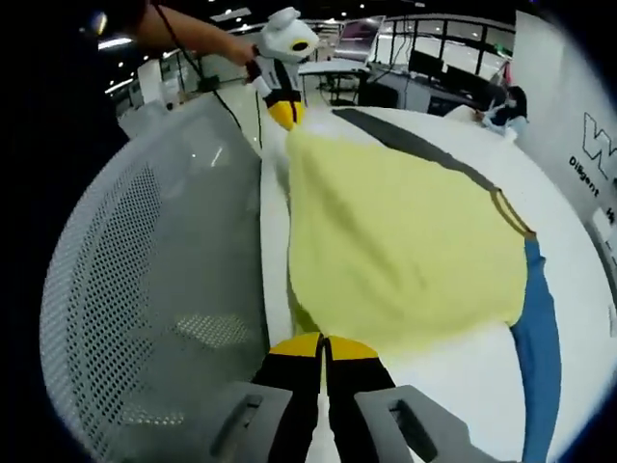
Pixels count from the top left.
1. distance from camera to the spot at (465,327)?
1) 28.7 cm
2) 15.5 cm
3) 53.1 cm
2
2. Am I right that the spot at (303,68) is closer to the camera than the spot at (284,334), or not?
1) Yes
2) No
2
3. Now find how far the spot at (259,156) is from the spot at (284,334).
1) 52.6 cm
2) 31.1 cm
2
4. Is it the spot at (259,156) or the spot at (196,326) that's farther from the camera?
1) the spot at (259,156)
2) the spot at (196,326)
1
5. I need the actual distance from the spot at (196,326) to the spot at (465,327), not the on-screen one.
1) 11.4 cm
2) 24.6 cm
2
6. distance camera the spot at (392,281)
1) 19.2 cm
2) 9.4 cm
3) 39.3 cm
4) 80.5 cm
1
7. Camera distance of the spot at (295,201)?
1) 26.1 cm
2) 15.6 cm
1
